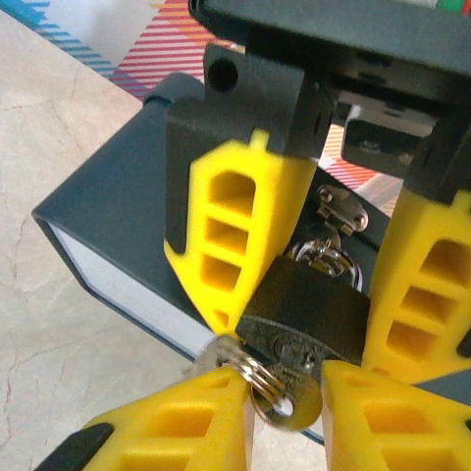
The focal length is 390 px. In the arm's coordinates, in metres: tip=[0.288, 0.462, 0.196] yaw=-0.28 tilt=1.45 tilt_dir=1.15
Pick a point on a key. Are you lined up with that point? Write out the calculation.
Key: pixel (295, 400)
Going straight down, the gripper lands at: (288, 382)
Gap right in the picture ~ 0.003 m
Gap up in the picture ~ -0.003 m
Picture right, in the arm's axes = (cos(yaw), sin(yaw)) = (cos(-0.28), sin(-0.28)) = (0.961, -0.276)
Picture up, in the arm's axes = (-sin(yaw), cos(yaw)) = (0.276, 0.961)
Move = gap right * picture right + gap up * picture up = 0.003 * (0.961, -0.276) + (-0.003) * (0.276, 0.961) = (0.002, -0.004) m
New position = tip + move = (0.288, 0.462) + (0.002, -0.004) = (0.290, 0.458) m
Length of the move = sqrt(0.002**2 + (-0.004)**2) = 0.004 m
Lined up (within 0.02 m)? 0.004 < 0.02, so yes
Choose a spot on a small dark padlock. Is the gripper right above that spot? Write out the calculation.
Small dark padlock: pixel (311, 304)
Going straight down, the gripper lands at: (288, 382)
Gap right in the picture ~ -0.005 m (measured parallel to the ground, though from here the point appears right of the landing spot)
Gap up in the picture ~ 0.014 m
Picture right, in the arm's axes = (cos(yaw), sin(yaw)) = (cos(-0.28), sin(-0.28)) = (0.961, -0.276)
Picture up, in the arm's axes = (-sin(yaw), cos(yaw)) = (0.276, 0.961)
Move = gap right * picture right + gap up * picture up = -0.005 * (0.961, -0.276) + 0.014 * (0.276, 0.961) = (-0.001, 0.015) m
New position = tip + move = (0.288, 0.462) + (-0.001, 0.015) = (0.287, 0.477) m
Length of the move = sqrt((-0.001)**2 + 0.015**2) = 0.015 m
Lined up (within 0.02 m)? 0.015 < 0.02, so yes
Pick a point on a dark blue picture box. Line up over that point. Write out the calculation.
Dark blue picture box: pixel (100, 231)
Going straight down, the gripper lands at: (288, 382)
Gap right in the picture ~ -0.049 m
Gap up in the picture ~ 0.045 m
Picture right, in the arm's axes = (cos(yaw), sin(yaw)) = (cos(-0.28), sin(-0.28)) = (0.961, -0.276)
Picture up, in the arm's axes = (-sin(yaw), cos(yaw)) = (0.276, 0.961)
Move = gap right * picture right + gap up * picture up = -0.049 * (0.961, -0.276) + 0.045 * (0.276, 0.961) = (-0.035, 0.057) m
New position = tip + move = (0.288, 0.462) + (-0.035, 0.057) = (0.253, 0.519) m
Length of the move = sqrt((-0.035)**2 + 0.057**2) = 0.067 m
Already lined up (within 0.02 m)? 0.067 >= 0.02, so no
